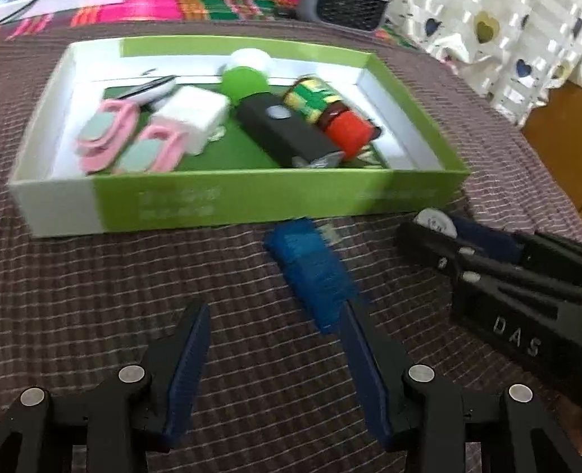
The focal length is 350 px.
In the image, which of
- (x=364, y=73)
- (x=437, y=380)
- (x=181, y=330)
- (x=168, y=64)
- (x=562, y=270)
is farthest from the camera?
(x=364, y=73)

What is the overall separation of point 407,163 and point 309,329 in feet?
0.48

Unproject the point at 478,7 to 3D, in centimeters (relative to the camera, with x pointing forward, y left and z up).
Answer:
(53.4, -40.8, 47.6)

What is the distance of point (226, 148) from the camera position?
0.19 m

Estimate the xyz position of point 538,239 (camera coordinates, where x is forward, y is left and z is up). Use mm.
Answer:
(154, -135, -3)

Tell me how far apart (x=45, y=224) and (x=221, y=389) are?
0.10m

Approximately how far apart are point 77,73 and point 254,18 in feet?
0.75

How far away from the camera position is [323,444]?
0.380ft

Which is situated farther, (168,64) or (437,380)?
(168,64)

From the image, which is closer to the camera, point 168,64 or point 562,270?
point 562,270

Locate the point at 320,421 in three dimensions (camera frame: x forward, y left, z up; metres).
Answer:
(0.122, -0.012, -0.072)

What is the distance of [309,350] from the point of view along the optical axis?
0.14 meters

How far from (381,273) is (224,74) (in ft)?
0.50

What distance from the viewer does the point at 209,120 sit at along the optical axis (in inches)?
7.01

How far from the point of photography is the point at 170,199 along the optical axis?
0.14 meters

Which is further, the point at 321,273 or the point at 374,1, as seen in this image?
the point at 374,1

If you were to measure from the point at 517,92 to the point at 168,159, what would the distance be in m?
0.91

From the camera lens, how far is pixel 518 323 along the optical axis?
0.09 metres

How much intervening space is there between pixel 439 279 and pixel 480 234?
3.4 centimetres

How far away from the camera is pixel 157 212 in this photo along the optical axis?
0.459 feet

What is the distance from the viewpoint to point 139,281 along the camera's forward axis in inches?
5.32

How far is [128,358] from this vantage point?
0.381 ft

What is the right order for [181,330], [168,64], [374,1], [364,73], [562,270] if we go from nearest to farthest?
1. [181,330]
2. [562,270]
3. [168,64]
4. [364,73]
5. [374,1]
